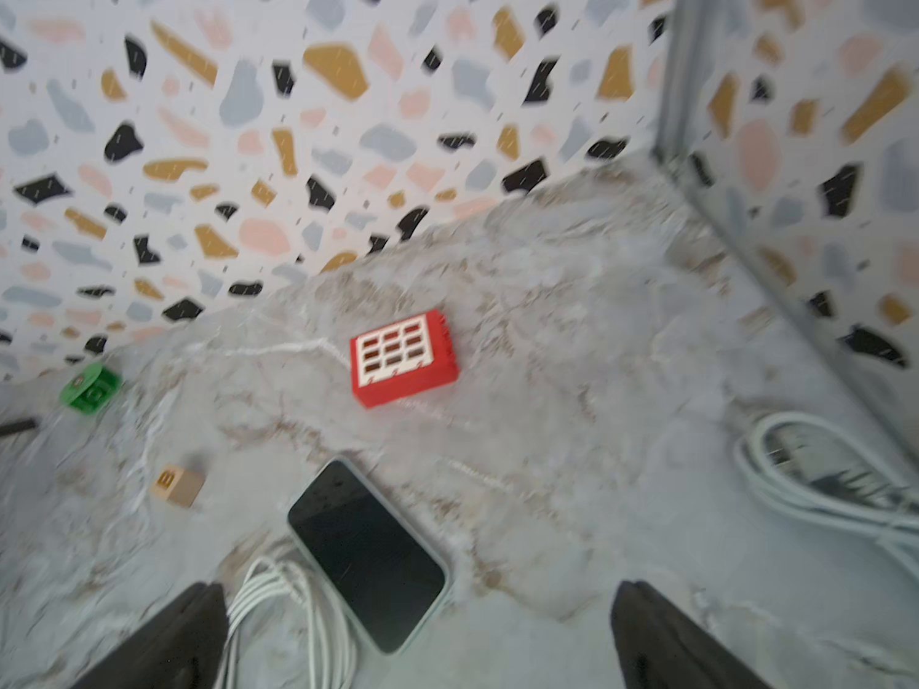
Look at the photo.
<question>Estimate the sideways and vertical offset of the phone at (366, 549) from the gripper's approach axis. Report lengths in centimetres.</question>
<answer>The gripper should go 4.7 centimetres left and 18.4 centimetres down.</answer>
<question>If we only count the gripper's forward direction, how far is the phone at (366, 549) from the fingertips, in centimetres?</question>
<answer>17.3 centimetres or so.</answer>
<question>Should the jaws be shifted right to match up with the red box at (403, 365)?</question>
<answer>No</answer>
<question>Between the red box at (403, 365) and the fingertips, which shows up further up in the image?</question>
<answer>The red box at (403, 365) is further up in the image.</answer>
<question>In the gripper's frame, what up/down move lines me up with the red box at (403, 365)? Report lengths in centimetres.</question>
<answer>The gripper should go 8.4 centimetres down.</answer>
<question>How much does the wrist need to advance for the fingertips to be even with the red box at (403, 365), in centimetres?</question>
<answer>28.4 centimetres more.</answer>
